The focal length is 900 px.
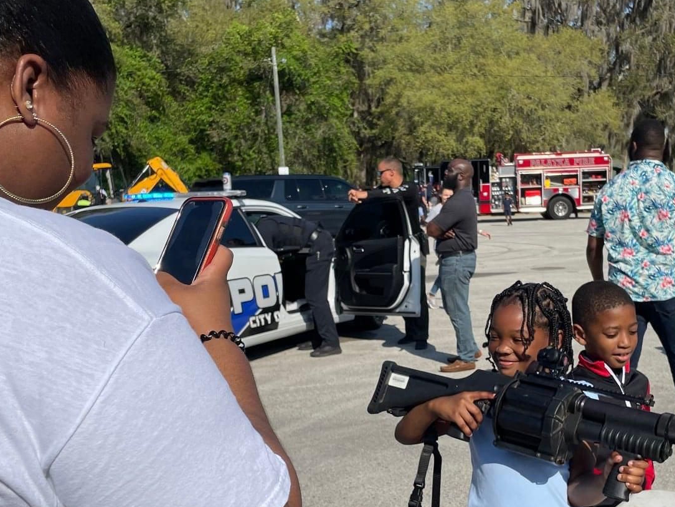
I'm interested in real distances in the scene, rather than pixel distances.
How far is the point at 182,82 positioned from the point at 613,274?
128ft

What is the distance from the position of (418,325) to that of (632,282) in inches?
157

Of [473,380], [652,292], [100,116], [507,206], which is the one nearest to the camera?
[100,116]

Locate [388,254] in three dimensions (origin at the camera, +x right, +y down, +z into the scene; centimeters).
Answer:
(51, 1, 891)

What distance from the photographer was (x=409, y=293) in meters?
8.73

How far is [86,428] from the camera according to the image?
87 centimetres

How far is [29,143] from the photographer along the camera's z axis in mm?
1115

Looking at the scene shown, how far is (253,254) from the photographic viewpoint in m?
8.37

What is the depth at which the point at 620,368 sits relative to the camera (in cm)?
347

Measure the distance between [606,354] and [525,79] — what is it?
37.7 metres

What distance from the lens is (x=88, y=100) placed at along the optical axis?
1.18 m

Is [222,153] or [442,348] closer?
[442,348]

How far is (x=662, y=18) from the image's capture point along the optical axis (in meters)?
46.6

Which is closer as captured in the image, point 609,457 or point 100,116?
point 100,116

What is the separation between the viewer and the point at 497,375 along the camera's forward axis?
2.30 meters

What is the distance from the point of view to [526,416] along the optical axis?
79.2 inches

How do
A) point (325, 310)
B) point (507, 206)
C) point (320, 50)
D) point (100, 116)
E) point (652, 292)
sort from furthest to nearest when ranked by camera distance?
point (320, 50) > point (507, 206) > point (325, 310) > point (652, 292) > point (100, 116)

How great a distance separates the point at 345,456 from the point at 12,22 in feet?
16.4

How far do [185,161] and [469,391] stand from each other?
35.1 metres

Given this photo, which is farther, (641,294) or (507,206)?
(507,206)

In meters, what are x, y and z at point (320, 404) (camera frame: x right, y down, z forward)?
(-0.14, 1.21, 7.20)

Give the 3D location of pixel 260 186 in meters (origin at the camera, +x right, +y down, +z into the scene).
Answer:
(-1.62, -1.40, 19.11)

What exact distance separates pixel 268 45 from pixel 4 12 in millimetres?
33272
